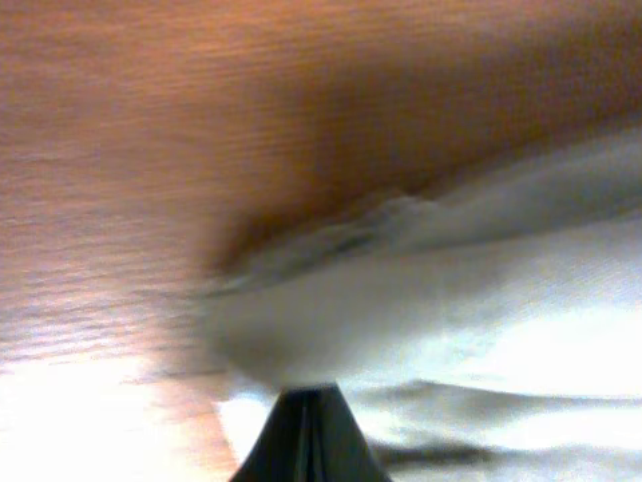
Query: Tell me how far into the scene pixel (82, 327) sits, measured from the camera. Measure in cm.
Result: I'd say 9.7 cm.
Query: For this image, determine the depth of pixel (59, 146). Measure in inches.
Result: 3.4 in from the camera.
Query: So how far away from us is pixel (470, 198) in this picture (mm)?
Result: 94 mm.
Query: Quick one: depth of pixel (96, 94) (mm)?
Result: It's about 83 mm away.
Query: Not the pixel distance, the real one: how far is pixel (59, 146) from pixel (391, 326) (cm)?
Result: They're about 7.9 cm apart.
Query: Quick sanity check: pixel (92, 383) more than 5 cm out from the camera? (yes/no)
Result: Yes
